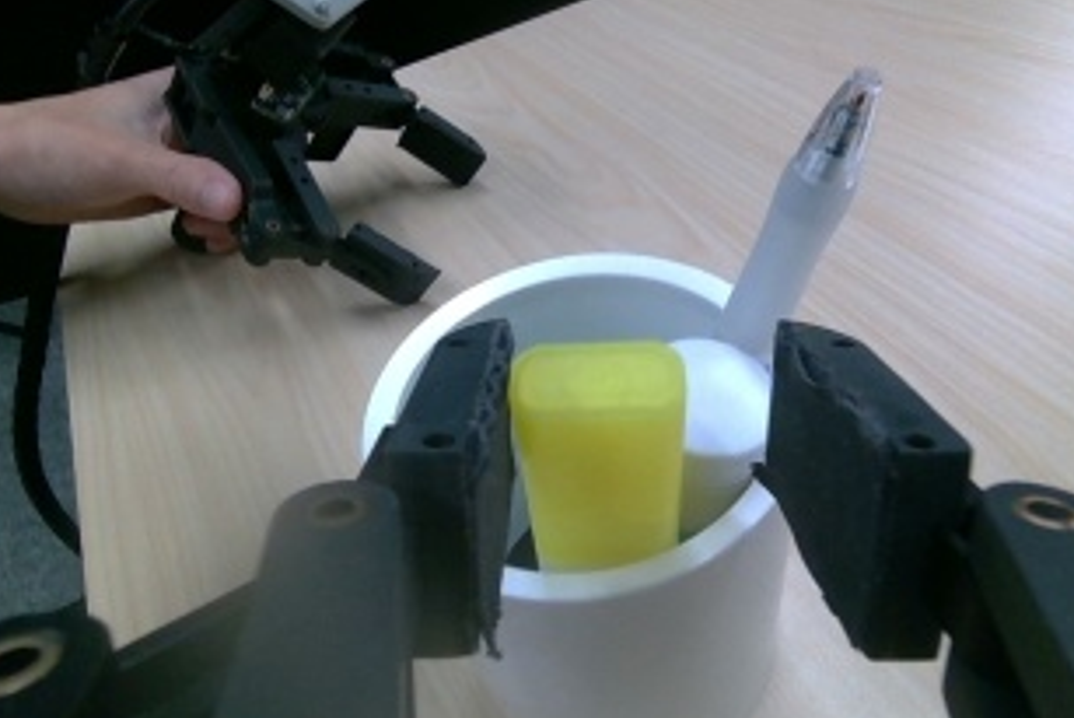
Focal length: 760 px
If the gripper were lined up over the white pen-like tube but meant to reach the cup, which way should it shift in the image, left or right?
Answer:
left
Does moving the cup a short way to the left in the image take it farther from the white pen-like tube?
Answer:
yes
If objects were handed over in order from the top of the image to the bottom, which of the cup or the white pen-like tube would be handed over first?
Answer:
the white pen-like tube
